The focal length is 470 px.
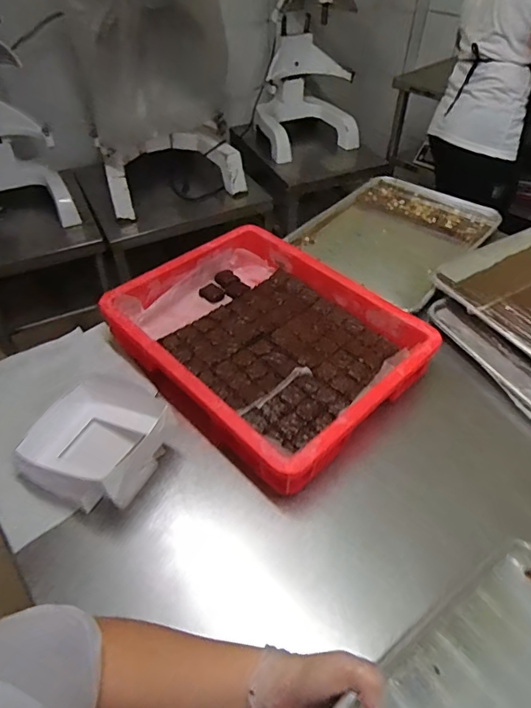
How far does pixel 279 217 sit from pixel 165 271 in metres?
1.204

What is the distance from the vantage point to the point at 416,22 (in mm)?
2203

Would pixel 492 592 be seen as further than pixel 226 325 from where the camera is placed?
No

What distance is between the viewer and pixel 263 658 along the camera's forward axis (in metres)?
0.397

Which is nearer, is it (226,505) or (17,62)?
(226,505)

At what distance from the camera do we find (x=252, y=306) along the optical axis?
829 millimetres

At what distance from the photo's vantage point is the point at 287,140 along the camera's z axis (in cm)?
197.4

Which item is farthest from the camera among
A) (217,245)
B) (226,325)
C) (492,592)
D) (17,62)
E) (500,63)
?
(17,62)

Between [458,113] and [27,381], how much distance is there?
1.440m

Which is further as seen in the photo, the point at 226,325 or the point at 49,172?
the point at 49,172

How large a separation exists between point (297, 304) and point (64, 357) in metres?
0.410

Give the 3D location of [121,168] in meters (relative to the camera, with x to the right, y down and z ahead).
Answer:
(-0.571, -0.736, 1.848)

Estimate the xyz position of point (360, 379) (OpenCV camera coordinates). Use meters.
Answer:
(0.146, 0.039, 0.712)

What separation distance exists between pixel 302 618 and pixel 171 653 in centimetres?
18.5

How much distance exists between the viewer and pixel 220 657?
39.8 centimetres

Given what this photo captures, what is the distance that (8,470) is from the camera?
656 mm

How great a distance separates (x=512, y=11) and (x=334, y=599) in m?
1.544

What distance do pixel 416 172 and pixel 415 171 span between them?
0.038 ft

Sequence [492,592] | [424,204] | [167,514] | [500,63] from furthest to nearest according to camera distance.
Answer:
1. [500,63]
2. [424,204]
3. [167,514]
4. [492,592]

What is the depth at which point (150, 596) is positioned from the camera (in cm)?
53.9

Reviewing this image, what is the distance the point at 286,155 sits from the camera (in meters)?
1.986

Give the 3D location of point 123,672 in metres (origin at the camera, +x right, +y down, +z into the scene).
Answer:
(-0.113, 0.254, 0.372)

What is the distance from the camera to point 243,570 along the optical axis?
56.0 cm
